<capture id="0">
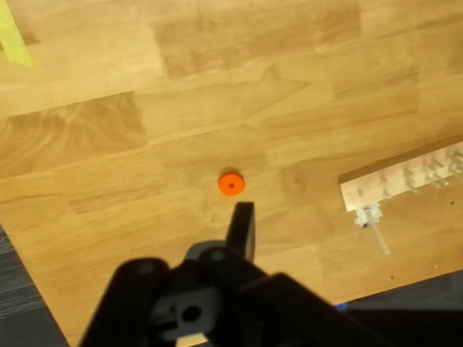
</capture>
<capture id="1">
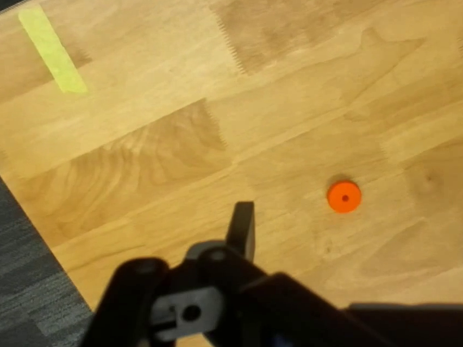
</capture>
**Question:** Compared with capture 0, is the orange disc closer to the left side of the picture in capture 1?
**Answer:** no

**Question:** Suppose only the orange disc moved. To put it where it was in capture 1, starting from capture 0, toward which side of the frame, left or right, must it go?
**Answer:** right

